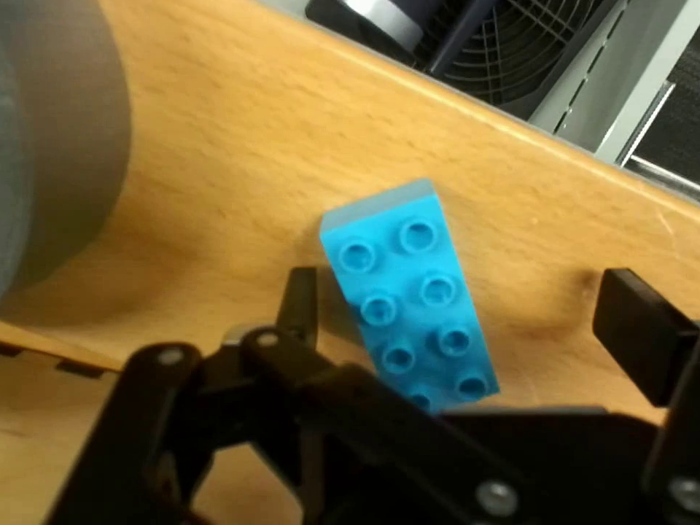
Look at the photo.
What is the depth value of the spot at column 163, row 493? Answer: About 7.8 centimeters.
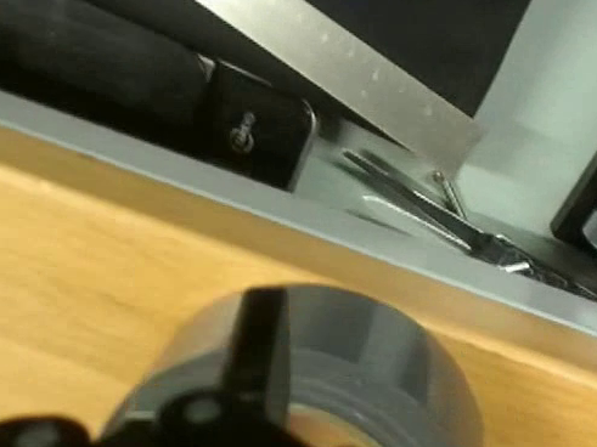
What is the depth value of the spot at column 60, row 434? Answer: About 10.7 centimeters.
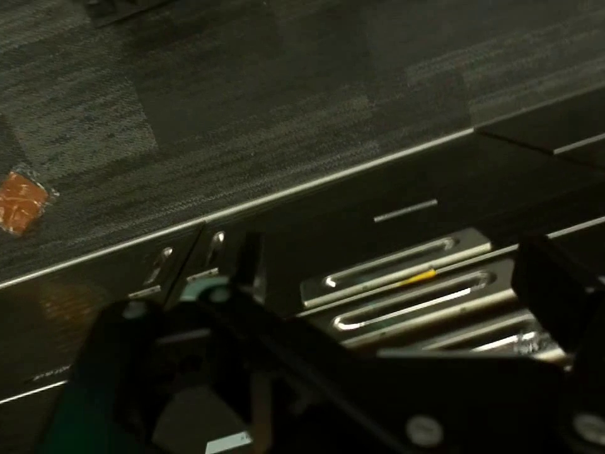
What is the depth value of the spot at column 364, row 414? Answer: About 7.0 centimeters.
